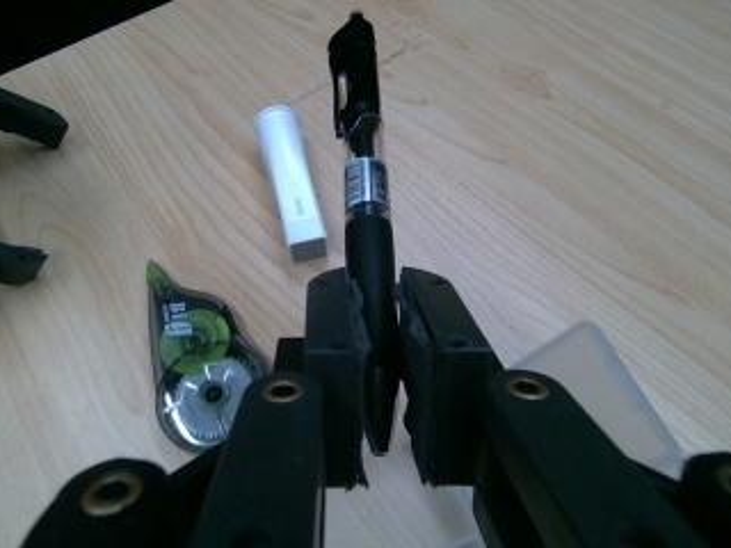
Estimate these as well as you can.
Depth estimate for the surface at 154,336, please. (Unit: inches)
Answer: 8.5 in
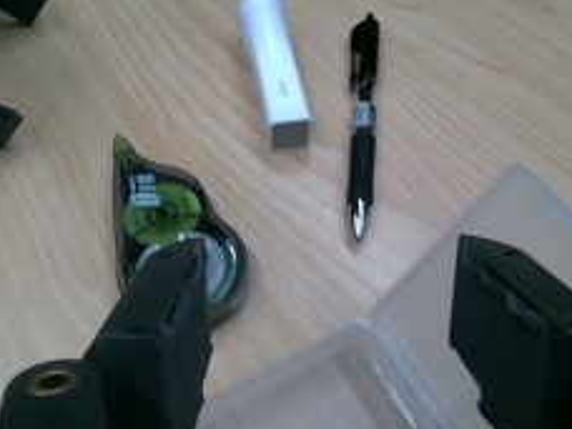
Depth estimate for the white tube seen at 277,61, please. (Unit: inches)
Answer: 10.2 in
